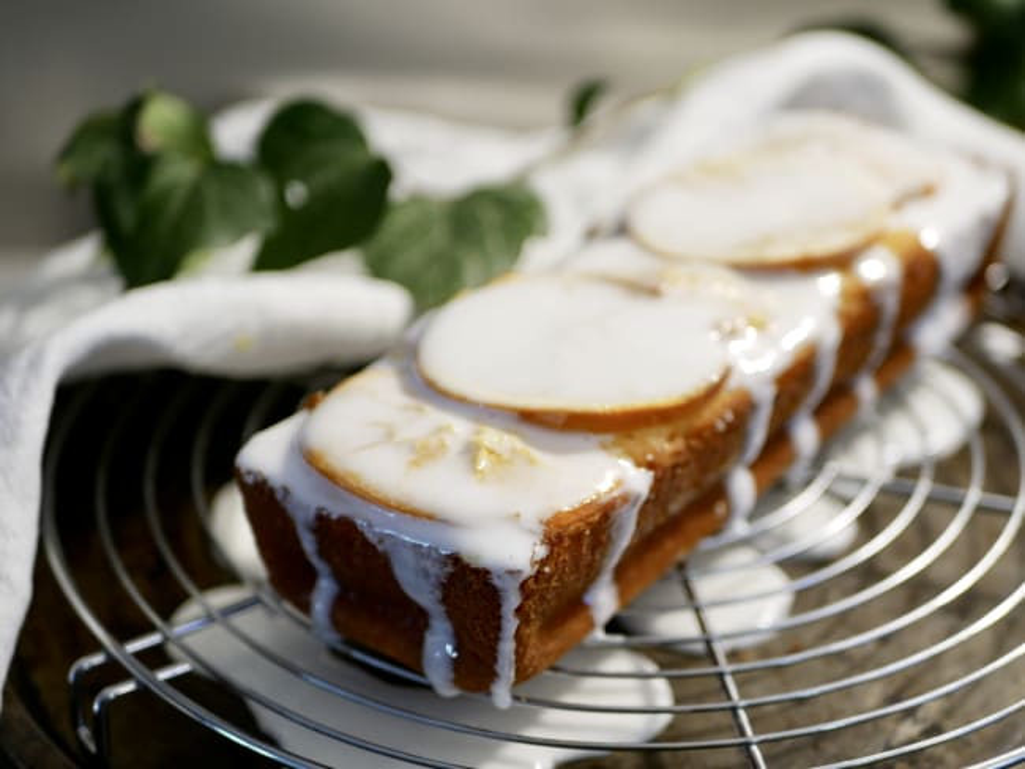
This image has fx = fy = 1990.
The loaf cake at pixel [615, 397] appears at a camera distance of 46 centimeters.
